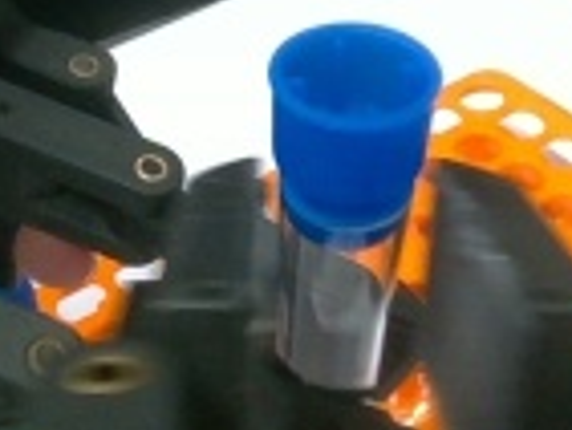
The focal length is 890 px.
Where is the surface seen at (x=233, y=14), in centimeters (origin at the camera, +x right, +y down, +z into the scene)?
(-3.2, -11.9, 51.8)

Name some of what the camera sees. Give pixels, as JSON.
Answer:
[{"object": "blue cap", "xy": [354, 119]}]

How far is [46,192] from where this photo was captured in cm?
15.0

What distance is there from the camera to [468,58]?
0.463m

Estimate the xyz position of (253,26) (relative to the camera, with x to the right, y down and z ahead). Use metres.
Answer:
(-0.019, -0.109, 0.506)

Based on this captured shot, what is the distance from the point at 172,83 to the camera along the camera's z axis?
1.558 ft

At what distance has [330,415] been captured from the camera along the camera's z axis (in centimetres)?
9.5

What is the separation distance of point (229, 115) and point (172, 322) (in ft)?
1.239

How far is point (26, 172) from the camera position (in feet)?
0.476

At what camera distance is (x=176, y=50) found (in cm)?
49.6

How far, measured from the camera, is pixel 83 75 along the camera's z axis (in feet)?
0.493

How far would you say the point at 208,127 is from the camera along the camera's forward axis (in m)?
0.442
